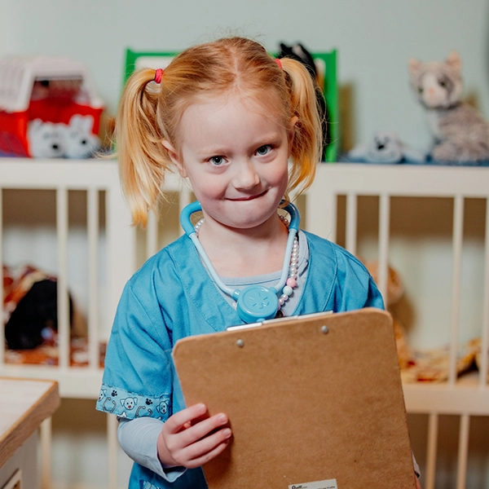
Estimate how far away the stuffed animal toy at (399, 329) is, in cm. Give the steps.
Opposite edges: (377, 261), (412, 365)
True span ≈ 27.4 cm
Apparent span = sqrt((412 - 377)^2 + (365 - 261)^2) = 110 px
Focal length ≈ 640 px
Depth = focal length * true span / apparent span = 640 * 27.4 / 110 = 159.4 cm
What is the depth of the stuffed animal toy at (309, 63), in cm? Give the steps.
Opposite edges: (279, 43), (325, 151)
True span ≈ 26.3 cm
Apparent span = sqrt((325 - 279)^2 + (151 - 43)^2) = 117 px
Depth = focal length * true span / apparent span = 640 * 26.3 / 117 = 143.9 cm
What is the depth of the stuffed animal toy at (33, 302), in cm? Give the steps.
Opposite edges: (29, 265), (30, 349)
True span ≈ 21.3 cm
Apparent span = sqrt((30 - 29)^2 + (349 - 265)^2) = 84 px
Depth = focal length * true span / apparent span = 640 * 21.3 / 84 = 162.3 cm
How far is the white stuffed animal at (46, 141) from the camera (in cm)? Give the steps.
Opposite edges: (38, 118), (38, 158)
True span ≈ 9.2 cm
Apparent span = 158 - 118 = 40 px
Depth = focal length * true span / apparent span = 640 * 9.2 / 40 = 147.2 cm
